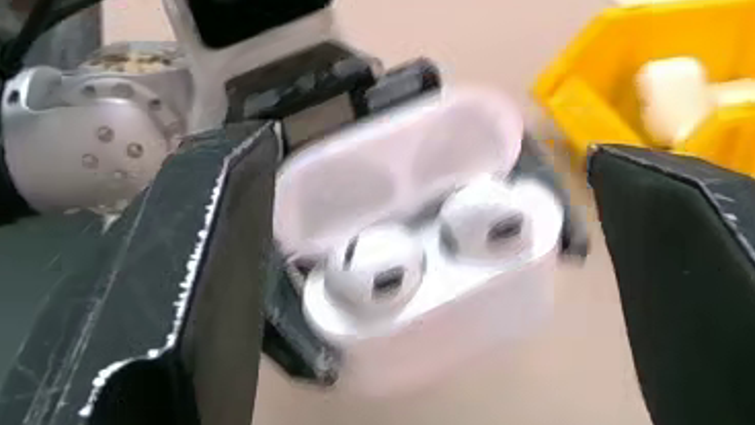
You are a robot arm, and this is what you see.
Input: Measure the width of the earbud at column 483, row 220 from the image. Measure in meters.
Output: 0.02
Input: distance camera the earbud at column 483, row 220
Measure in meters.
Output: 0.17
